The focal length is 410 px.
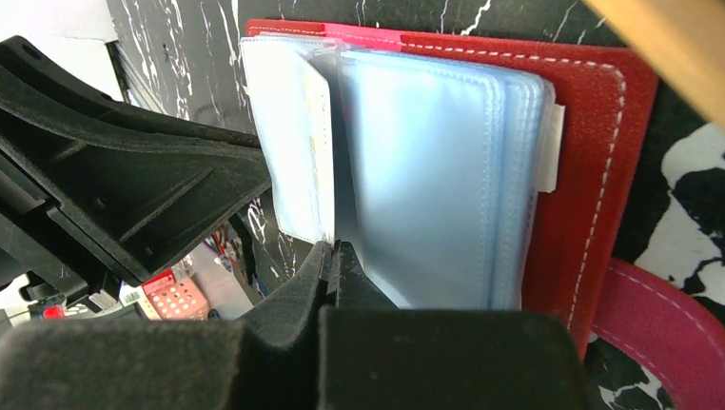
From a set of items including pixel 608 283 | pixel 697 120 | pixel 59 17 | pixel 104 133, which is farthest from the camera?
pixel 59 17

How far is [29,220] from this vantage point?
0.148 m

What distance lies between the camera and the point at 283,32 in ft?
0.523

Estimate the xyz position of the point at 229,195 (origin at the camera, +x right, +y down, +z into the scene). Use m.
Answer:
(-0.063, -0.004, 0.193)

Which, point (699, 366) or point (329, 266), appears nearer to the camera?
point (699, 366)

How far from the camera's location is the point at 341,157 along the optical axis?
139 mm

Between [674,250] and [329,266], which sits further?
[329,266]

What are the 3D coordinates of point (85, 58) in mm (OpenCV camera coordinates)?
(-373, -197, 539)

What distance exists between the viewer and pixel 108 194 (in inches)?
6.55

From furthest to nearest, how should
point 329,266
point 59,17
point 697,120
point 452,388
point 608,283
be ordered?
1. point 59,17
2. point 329,266
3. point 608,283
4. point 697,120
5. point 452,388

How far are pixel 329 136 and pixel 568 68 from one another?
0.241ft

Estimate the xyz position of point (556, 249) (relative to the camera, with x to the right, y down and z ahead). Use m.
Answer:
(0.043, 0.010, 0.092)

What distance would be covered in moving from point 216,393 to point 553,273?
82 mm

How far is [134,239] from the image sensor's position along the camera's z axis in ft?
0.572

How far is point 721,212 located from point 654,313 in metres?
0.024

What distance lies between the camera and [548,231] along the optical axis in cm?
9.2

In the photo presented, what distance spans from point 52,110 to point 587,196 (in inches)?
6.76

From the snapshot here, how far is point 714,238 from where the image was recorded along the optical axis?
2.82 inches

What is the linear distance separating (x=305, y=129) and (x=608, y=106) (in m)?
0.102

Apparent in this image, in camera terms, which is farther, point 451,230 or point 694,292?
point 451,230

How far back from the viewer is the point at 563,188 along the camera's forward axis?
8.6cm

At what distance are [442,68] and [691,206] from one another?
0.054 metres

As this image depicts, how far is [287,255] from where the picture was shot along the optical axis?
10.44 inches
